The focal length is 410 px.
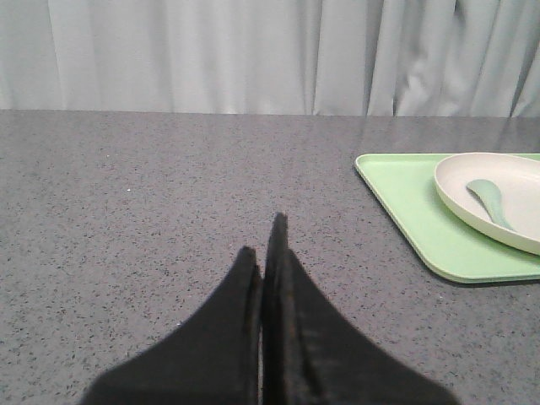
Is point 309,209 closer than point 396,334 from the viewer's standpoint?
No

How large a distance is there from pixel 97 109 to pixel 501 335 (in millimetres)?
684

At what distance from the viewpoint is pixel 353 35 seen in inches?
28.97

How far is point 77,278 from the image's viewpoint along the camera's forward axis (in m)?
0.368

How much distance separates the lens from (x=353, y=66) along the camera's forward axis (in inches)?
30.06

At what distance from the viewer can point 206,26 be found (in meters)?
0.700

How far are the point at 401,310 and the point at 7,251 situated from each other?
36.6 centimetres

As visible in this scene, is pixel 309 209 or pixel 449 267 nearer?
pixel 449 267

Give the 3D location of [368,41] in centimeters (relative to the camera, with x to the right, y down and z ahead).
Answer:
(17.7, -25.7, 75.2)

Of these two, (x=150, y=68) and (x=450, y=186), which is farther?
(x=150, y=68)

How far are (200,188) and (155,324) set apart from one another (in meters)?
0.218

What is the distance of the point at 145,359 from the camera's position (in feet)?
0.212

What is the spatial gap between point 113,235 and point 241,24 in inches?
17.45

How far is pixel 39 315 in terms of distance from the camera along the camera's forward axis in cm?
32.9

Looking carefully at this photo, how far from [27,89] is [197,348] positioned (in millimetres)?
772

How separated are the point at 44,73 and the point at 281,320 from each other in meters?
0.749

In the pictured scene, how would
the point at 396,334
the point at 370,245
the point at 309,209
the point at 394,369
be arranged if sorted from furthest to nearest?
1. the point at 309,209
2. the point at 370,245
3. the point at 396,334
4. the point at 394,369

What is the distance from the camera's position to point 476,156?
1.964ft

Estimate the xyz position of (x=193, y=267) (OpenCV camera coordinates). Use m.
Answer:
(-0.073, 0.079, 0.391)

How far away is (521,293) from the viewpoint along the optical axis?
389 millimetres

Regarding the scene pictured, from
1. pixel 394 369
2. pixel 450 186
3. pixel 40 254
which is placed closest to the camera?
pixel 394 369

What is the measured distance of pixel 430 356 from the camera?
32.0cm

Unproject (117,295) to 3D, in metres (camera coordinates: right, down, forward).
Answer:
(-0.130, 0.095, 0.353)
